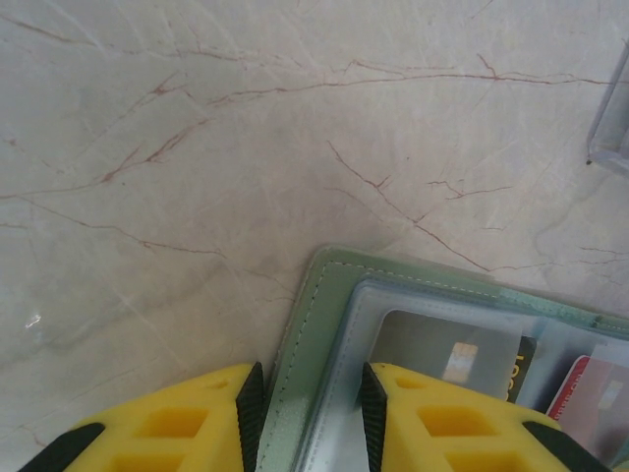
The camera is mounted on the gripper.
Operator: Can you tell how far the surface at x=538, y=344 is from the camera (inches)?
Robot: Approximately 4.4in.
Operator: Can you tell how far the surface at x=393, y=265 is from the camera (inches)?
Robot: Approximately 3.8in.
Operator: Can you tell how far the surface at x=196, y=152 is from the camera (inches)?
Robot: Approximately 2.9in.
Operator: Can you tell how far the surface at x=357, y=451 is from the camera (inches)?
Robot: Approximately 3.9in.
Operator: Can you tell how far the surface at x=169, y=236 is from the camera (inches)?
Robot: Approximately 3.0in.
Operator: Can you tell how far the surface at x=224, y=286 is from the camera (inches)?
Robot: Approximately 3.3in.
